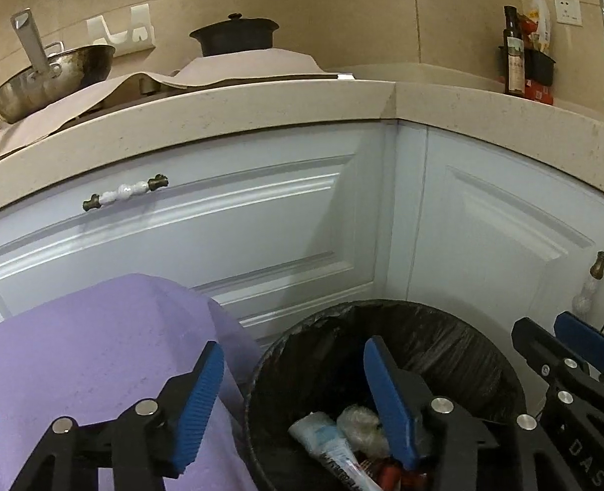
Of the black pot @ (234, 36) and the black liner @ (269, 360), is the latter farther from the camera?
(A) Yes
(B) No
B
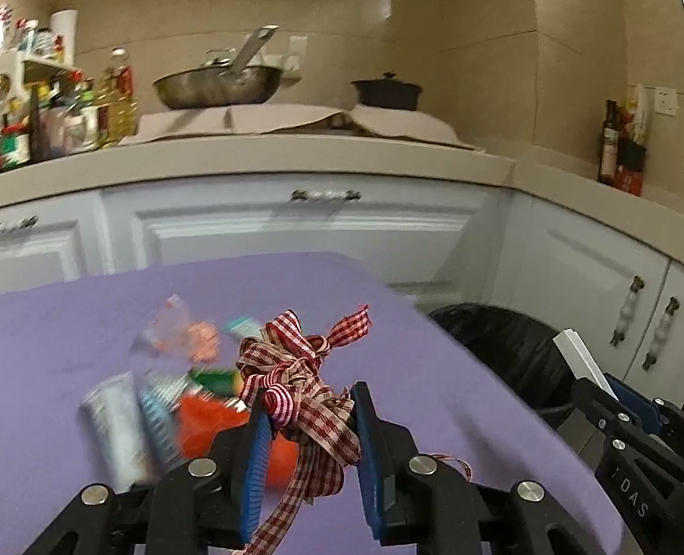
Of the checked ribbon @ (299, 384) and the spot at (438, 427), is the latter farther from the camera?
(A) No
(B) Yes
B
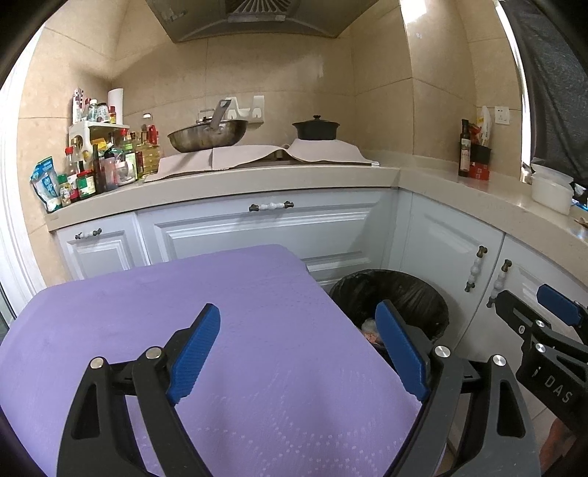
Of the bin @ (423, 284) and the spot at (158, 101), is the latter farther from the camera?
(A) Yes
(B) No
A
